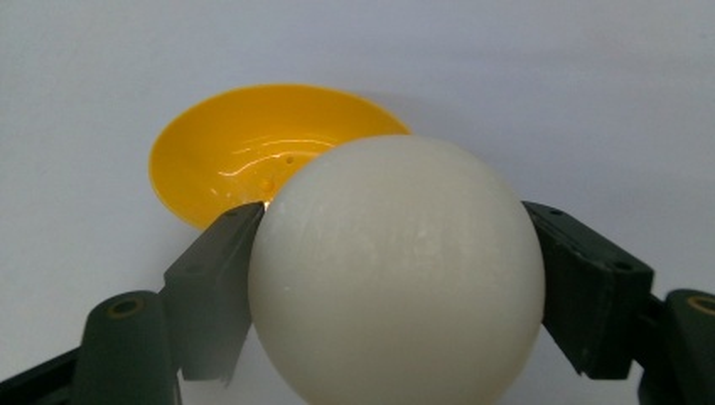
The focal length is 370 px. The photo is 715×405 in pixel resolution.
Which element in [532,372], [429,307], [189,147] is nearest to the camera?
[429,307]

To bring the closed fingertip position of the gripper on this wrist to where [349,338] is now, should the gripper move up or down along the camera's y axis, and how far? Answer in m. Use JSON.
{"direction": "down", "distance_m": 0.018}

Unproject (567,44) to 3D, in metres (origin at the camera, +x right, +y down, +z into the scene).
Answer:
(0.120, -0.090, 0.208)

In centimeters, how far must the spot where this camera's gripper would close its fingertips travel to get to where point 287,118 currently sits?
9.7

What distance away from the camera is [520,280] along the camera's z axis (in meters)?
0.070

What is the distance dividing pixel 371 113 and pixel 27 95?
0.302 metres

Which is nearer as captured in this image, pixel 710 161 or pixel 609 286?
pixel 609 286

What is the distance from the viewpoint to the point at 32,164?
26.4cm

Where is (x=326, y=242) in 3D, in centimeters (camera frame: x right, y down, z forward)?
(-0.6, 0.7, 6.7)

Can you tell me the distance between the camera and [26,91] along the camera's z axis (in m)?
0.294

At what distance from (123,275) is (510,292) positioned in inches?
8.81

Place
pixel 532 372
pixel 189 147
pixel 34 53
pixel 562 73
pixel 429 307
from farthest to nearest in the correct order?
pixel 34 53
pixel 562 73
pixel 189 147
pixel 532 372
pixel 429 307

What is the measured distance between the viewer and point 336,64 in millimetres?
237

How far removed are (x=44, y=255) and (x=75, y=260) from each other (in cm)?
2.5

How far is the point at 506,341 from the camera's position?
68mm

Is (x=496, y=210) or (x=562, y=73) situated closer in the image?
(x=496, y=210)

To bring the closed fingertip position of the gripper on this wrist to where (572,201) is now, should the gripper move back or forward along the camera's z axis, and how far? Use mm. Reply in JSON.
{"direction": "forward", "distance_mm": 67}

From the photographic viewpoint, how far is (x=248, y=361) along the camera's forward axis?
18.4cm

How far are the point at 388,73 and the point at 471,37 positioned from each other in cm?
5.4

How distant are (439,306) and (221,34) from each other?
0.275m

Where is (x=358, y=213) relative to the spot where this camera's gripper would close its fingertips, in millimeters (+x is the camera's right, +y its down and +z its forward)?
(-9, -4, -44)

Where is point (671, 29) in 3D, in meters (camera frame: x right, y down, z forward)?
(0.171, -0.094, 0.198)

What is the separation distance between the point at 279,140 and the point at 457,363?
15.0 centimetres

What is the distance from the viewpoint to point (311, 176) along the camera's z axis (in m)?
0.076

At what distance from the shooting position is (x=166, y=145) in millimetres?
173

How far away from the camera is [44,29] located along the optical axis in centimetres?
31.8

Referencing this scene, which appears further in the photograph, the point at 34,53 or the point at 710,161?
the point at 34,53
